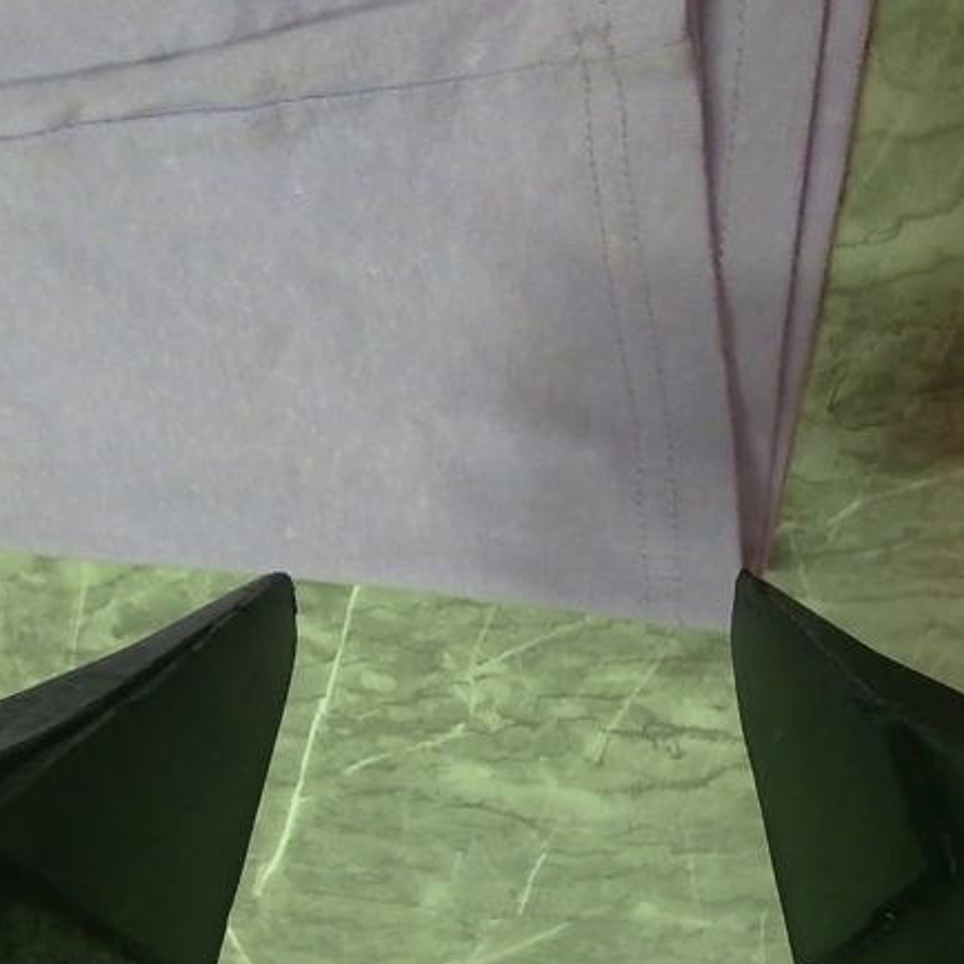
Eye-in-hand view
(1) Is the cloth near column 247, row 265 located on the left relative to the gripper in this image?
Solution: yes
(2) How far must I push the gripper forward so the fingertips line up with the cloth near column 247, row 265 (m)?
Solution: Estimated 0.08 meters.
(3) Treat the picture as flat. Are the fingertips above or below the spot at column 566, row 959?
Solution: The fingertips appear above the spot at column 566, row 959 in the picture.
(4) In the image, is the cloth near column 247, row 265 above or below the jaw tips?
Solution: The cloth near column 247, row 265 appears above the jaw tips in the image.
